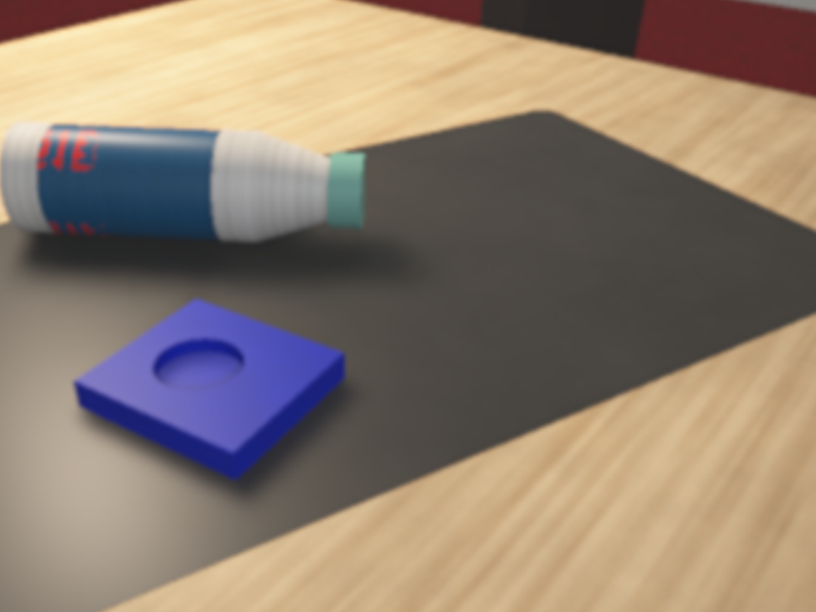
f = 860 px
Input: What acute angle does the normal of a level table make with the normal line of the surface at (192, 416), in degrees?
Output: ~1°
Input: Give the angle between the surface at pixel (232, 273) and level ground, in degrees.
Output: ~0°
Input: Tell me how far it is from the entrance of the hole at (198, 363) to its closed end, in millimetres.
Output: ~5 mm
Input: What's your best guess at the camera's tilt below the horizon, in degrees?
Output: ~32°
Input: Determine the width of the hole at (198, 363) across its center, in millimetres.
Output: ~29 mm
